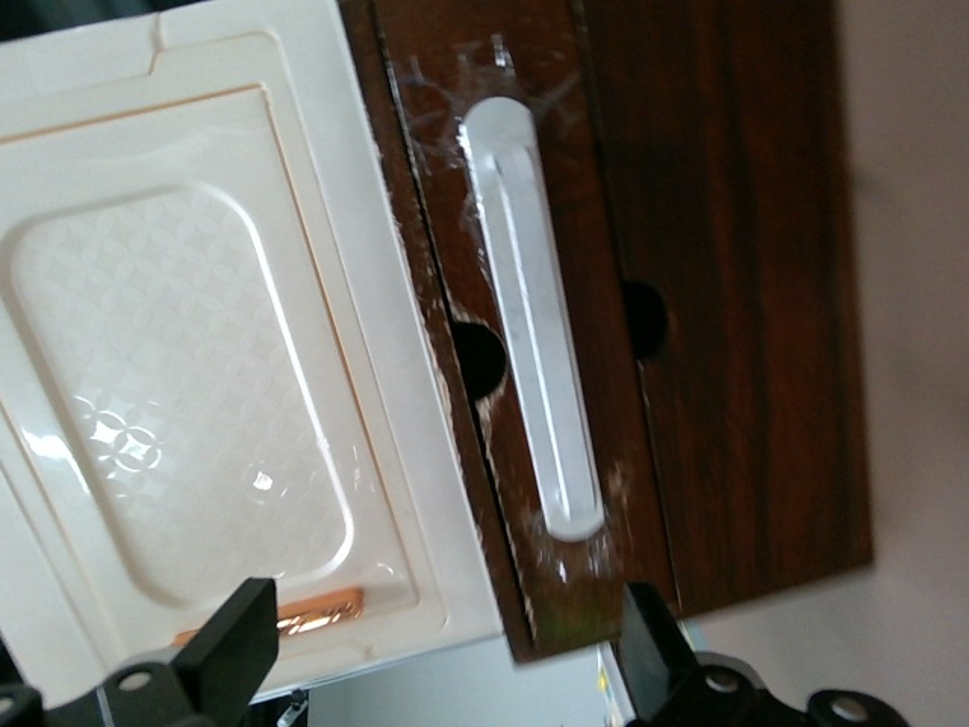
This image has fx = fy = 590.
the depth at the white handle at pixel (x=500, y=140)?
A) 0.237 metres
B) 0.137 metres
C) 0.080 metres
A
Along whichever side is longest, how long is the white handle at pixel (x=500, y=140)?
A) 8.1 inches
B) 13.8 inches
A
